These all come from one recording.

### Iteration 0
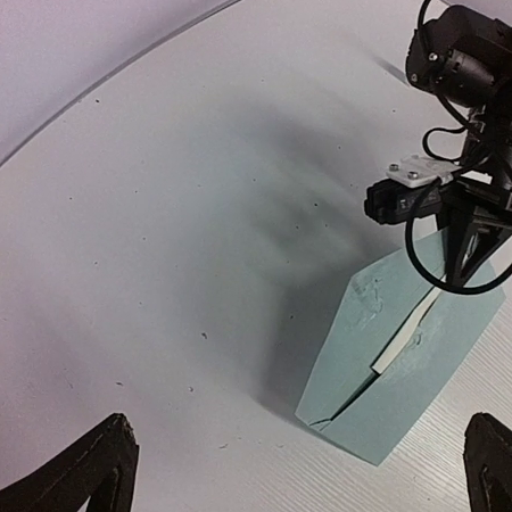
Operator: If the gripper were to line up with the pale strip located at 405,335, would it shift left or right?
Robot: right

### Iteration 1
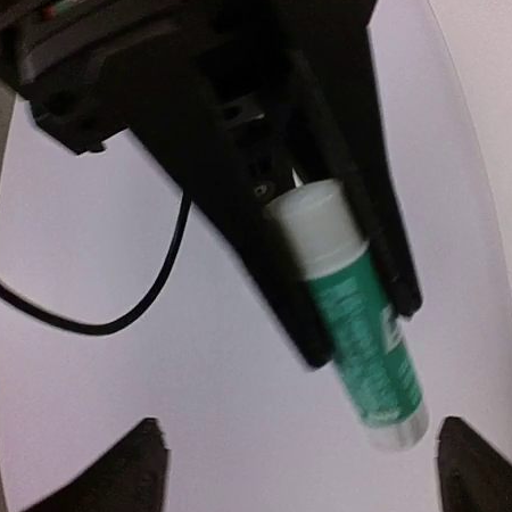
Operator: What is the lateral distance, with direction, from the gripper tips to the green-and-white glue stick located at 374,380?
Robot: 1.6 centimeters to the right

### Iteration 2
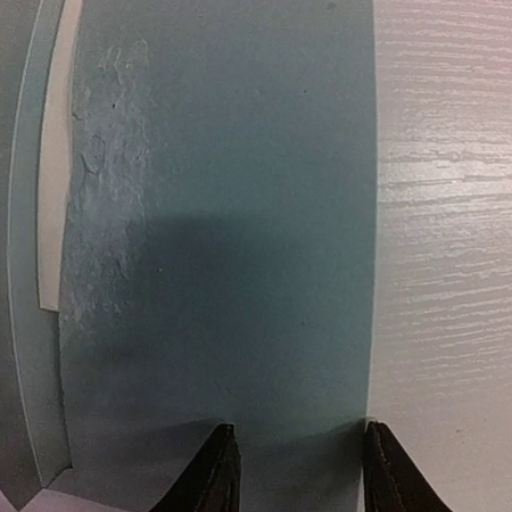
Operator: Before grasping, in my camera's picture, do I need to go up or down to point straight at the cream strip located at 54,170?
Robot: up
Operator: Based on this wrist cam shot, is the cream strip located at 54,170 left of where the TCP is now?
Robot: yep
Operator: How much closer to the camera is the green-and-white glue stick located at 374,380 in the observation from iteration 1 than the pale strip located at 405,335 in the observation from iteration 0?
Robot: 21.3 centimeters
